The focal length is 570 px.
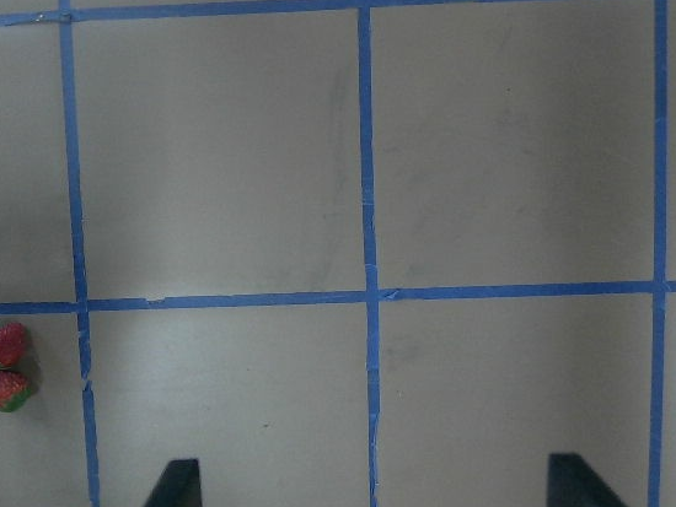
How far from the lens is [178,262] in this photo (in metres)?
0.472

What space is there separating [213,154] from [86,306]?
166mm

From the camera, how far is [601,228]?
46.9cm

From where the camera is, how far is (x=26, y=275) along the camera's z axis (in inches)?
18.61

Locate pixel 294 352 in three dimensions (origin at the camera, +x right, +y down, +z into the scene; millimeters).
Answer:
(-37, 83, 476)

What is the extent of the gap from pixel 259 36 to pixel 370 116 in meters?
0.110

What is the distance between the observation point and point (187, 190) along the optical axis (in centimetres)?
46.8

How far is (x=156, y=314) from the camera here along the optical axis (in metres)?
0.474

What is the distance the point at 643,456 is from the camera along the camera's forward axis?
1.576ft

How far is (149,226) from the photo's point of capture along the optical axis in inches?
18.51

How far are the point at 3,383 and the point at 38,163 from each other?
181 mm

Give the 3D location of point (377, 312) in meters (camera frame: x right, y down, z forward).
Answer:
(0.033, 0.049, 0.474)

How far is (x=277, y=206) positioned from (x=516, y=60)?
0.738ft

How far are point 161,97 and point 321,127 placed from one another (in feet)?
0.434

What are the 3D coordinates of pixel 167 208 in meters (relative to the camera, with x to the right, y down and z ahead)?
(-0.140, -0.037, 0.469)

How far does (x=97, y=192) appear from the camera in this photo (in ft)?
1.538

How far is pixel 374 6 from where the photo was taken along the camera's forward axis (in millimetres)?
460

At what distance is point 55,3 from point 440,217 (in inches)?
14.12
